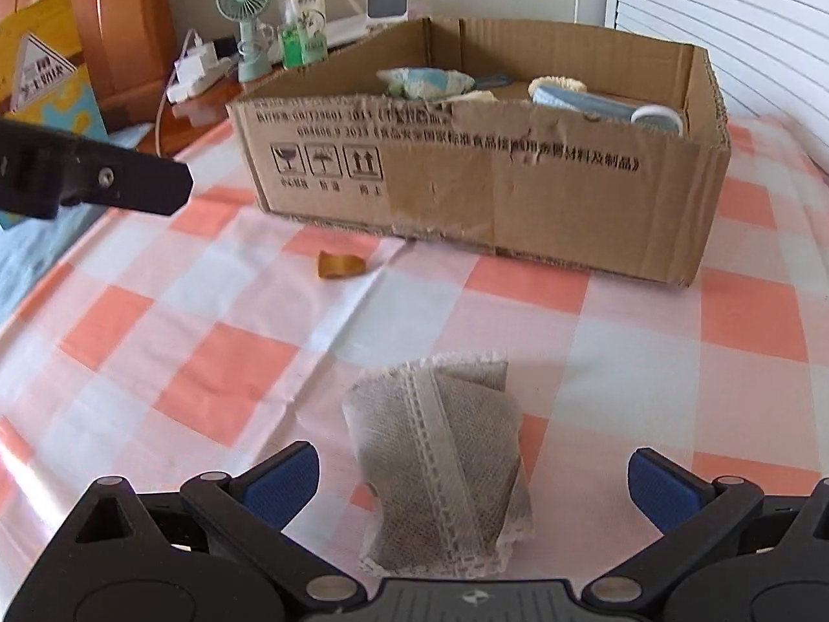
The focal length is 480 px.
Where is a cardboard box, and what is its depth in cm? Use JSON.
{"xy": [492, 178], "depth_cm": 20.6}
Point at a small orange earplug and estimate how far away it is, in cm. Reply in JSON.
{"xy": [341, 265], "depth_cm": 23.2}
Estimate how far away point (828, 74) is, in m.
0.307
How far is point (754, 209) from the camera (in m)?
0.272
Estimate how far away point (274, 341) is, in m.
0.208
